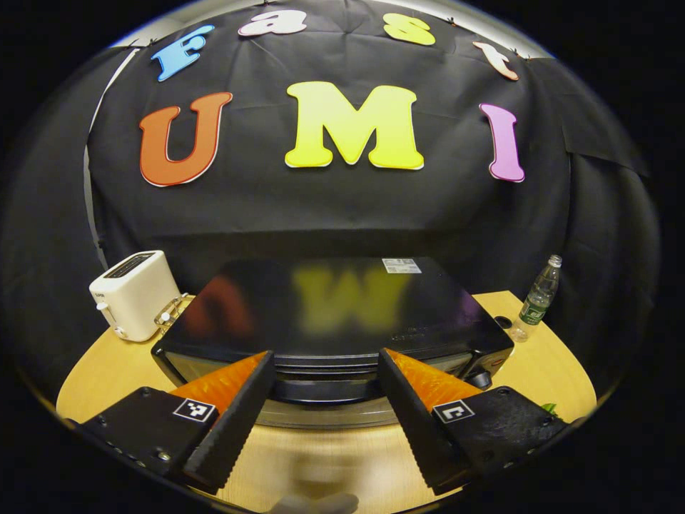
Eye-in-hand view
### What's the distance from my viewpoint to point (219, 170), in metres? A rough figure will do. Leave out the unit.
0.44

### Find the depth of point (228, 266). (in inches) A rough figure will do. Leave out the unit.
11

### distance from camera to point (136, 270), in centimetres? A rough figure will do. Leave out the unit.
30

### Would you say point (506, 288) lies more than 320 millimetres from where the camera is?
Yep

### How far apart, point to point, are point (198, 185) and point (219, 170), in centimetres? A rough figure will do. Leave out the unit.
7

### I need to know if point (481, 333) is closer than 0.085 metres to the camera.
Nope

